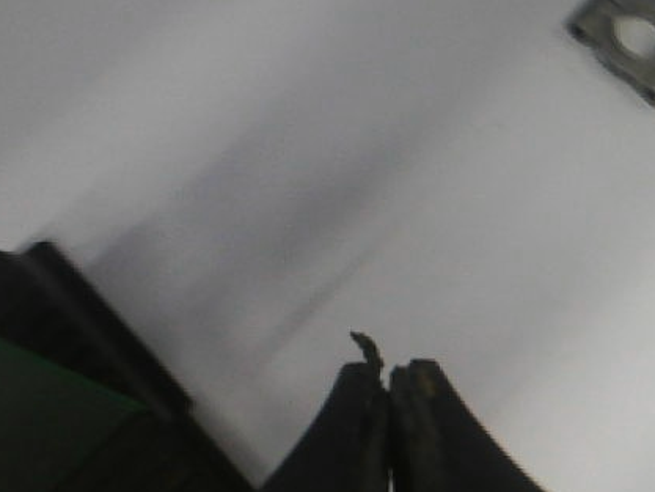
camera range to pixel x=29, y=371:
23.4 centimetres
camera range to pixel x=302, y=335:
31.2 centimetres
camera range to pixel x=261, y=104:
34.0 centimetres
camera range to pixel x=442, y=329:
30.8 centimetres
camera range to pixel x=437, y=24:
34.4 centimetres
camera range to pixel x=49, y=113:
34.5 centimetres
